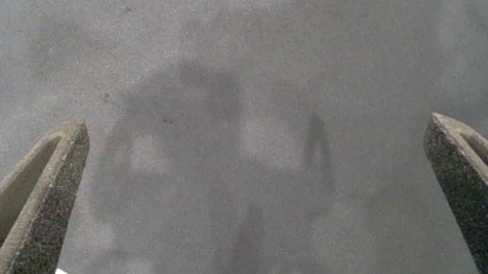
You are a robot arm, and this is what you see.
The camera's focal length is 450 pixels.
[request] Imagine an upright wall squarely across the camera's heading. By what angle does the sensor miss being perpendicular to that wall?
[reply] 10 degrees.
